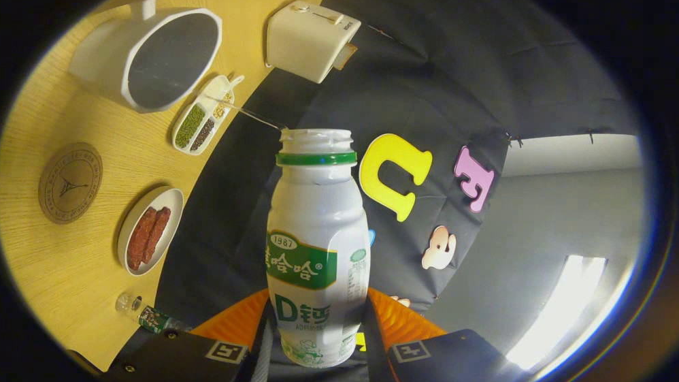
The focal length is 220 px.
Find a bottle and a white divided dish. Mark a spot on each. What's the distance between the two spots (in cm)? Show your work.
Bottle: at (318, 243), depth ≈ 9.1 cm
White divided dish: at (218, 86), depth ≈ 38.9 cm
Gap in the image plane ≈ 38.2 cm
Depth gap = 38.9 − 9.1 = 29.8 cm
Straight-line distance = √(gap in the image plane² + depth gap²) = √(38.2² + 29.8²) = 48.4 cm
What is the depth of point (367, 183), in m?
0.892
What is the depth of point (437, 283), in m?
1.096
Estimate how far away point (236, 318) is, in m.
0.096
